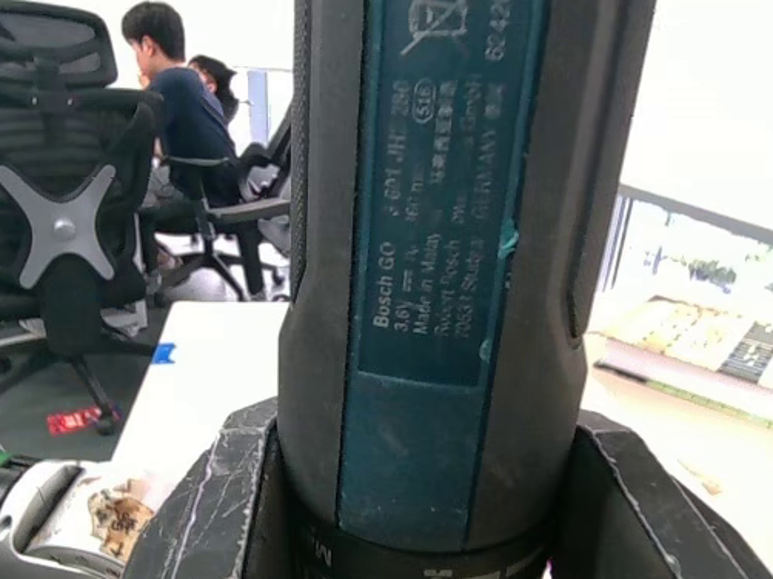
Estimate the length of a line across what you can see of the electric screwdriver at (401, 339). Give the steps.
Physical span ≈ 3.2 cm
Edges: (282, 334), (581, 347)
Span in pixels = √((581 − 282)² + (347 − 334)²) = 299 px
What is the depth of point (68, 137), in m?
1.285
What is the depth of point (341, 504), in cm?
7.0
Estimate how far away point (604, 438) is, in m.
0.072
